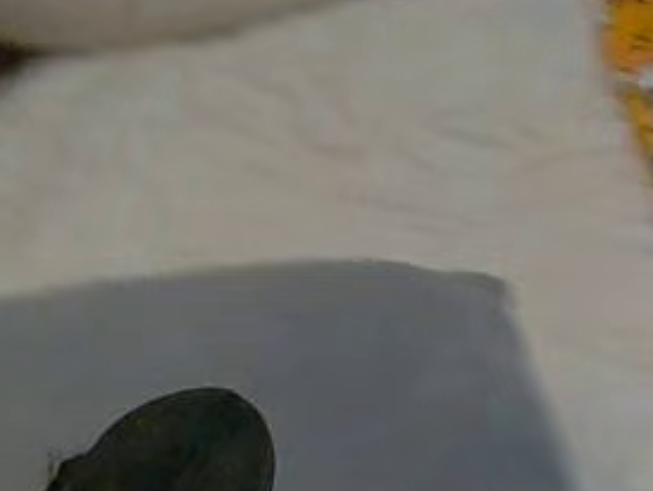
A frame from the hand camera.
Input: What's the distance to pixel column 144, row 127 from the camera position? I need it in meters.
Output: approx. 0.936 meters
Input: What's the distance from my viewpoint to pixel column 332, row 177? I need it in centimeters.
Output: approx. 76.5 centimeters
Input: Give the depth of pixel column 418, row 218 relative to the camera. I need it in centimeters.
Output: approx. 67.5 centimeters
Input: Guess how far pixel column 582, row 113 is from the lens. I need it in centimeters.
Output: approx. 75.4 centimeters
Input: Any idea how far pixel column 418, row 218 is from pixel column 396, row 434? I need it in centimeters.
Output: approx. 38.2 centimeters
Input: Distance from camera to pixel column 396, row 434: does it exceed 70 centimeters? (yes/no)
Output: no
